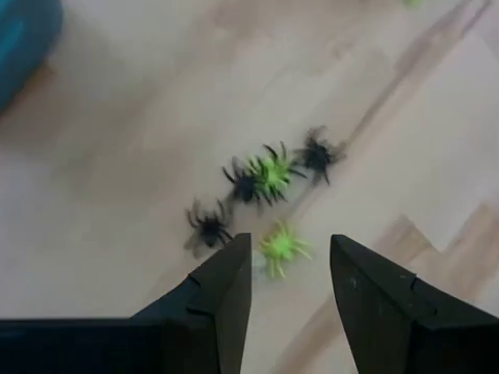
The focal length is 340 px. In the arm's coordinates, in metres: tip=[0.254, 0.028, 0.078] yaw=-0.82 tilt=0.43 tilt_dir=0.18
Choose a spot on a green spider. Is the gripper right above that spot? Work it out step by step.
Green spider: pixel (283, 245)
Spot straight below the gripper: (244, 225)
Offset right in the picture ≈ 0.023 m
Offset up in the picture ≈ -0.012 m
Picture right, in the arm's axes = (cos(yaw), sin(yaw)) = (cos(-0.82), sin(-0.82)) = (0.682, -0.731)
Picture up, in the arm's axes = (-sin(yaw), cos(yaw)) = (0.731, 0.682)
Move = offset right * picture right + offset up * picture up = 0.023 * (0.682, -0.731) + (-0.012) * (0.731, 0.682) = (0.007, -0.025) m
Target = tip + move = (0.254, 0.028) + (0.007, -0.025) = (0.261, 0.003) m
Distance to move = sqrt(0.007^2 + (-0.025)^2) = 0.026 m
Lined up (within 0.02 m)? 0.026 >= 0.02, so no
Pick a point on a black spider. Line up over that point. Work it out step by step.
Black spider: pixel (211, 224)
Spot straight below the gripper: (244, 225)
Offset right in the picture ≈ -0.018 m
Offset up in the picture ≈ 0.001 m
Picture right, in the arm's axes = (cos(yaw), sin(yaw)) = (cos(-0.82), sin(-0.82)) = (0.682, -0.731)
Picture up, in the arm's axes = (-sin(yaw), cos(yaw)) = (0.731, 0.682)
Move = offset right * picture right + offset up * picture up = -0.018 * (0.682, -0.731) + 0.001 * (0.731, 0.682) = (-0.012, 0.014) m
Target = tip + move = (0.254, 0.028) + (-0.012, 0.014) = (0.242, 0.042) m
Distance to move = sqrt((-0.012)^2 + 0.014^2) = 0.018 m
Lined up before moving (within 0.02 m)? 0.018 < 0.02, so yes
